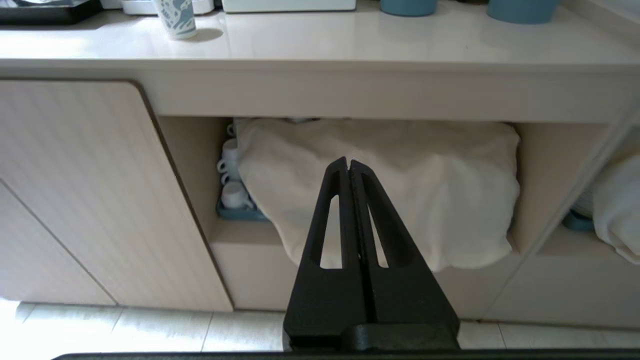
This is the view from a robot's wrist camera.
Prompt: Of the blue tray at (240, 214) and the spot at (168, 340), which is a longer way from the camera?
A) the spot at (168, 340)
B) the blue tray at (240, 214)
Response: A)

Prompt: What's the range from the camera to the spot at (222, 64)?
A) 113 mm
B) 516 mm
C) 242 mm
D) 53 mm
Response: B)

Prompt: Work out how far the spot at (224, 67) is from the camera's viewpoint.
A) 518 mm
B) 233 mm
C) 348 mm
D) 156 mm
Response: A)

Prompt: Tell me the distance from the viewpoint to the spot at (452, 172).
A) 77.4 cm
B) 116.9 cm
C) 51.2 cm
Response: A)

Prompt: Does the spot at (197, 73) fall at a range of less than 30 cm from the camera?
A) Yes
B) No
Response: B)

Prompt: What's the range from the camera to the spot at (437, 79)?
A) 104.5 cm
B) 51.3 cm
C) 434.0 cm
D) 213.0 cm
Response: B)

